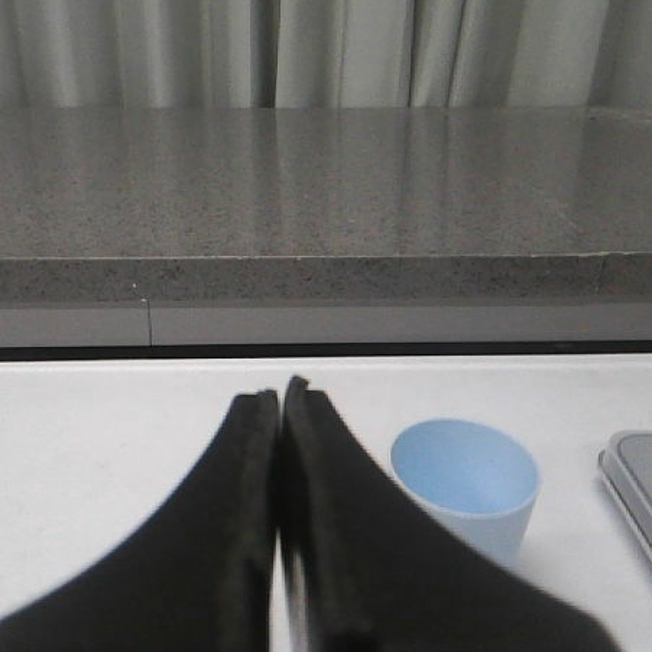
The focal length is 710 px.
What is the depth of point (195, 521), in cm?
7.9
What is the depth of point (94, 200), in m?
0.716
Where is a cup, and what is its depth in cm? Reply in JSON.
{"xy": [466, 472], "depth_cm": 40.6}
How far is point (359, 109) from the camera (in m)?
1.163
